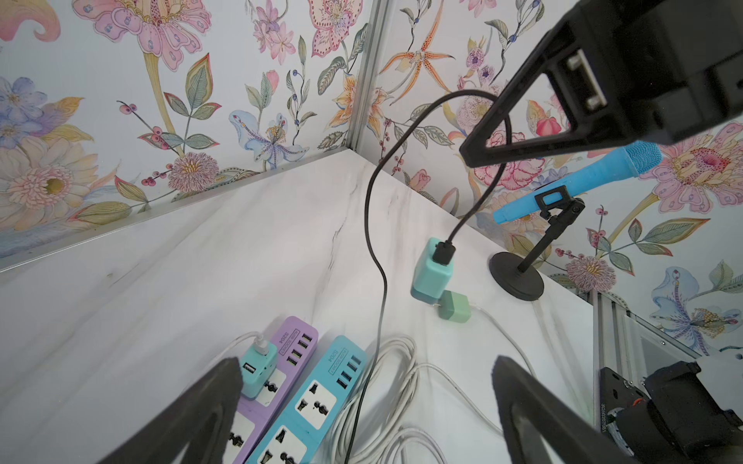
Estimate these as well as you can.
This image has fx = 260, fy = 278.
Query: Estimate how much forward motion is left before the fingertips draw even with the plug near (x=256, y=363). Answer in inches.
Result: 4.2 inches
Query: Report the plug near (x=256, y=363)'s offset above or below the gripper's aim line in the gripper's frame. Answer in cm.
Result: 13.8 centimetres down
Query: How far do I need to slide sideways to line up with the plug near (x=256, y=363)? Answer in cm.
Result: 10.9 centimetres to the left
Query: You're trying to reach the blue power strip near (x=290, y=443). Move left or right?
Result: left
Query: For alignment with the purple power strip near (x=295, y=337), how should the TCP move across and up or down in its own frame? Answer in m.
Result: 0.091 metres to the left and 0.174 metres down
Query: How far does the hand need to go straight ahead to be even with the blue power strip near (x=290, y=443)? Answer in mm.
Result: 72 millimetres
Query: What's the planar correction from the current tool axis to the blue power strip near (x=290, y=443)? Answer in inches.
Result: 2.9 inches to the left and 7.8 inches down
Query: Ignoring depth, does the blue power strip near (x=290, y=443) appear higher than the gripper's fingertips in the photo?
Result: no
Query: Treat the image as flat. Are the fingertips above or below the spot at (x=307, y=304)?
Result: below
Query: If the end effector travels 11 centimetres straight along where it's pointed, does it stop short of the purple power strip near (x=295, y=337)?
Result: yes
